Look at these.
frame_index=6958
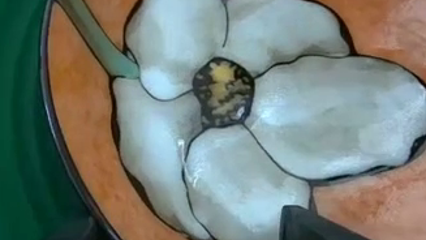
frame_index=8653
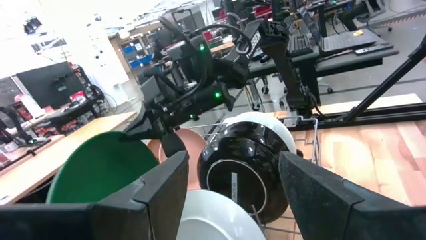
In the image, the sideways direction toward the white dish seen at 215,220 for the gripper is left.
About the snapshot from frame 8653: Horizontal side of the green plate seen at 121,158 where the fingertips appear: right
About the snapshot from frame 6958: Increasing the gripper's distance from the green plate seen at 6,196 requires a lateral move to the right.
